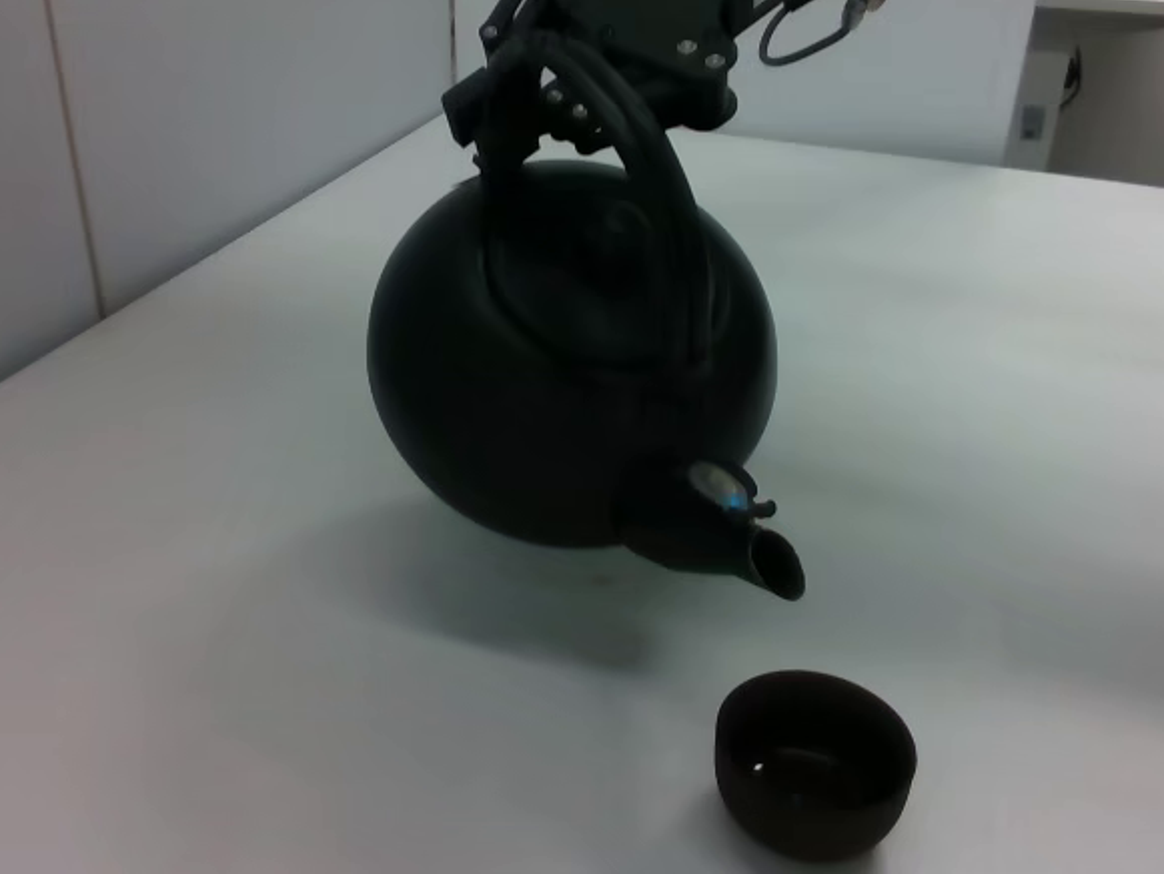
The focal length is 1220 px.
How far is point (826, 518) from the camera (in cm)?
45.8
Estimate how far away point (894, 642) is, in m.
0.398
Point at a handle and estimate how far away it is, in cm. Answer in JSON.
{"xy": [652, 175], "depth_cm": 32.7}
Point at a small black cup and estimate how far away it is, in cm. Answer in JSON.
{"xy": [812, 764], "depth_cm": 33.9}
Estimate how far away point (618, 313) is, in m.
0.349
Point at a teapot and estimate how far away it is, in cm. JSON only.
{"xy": [571, 383], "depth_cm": 34.5}
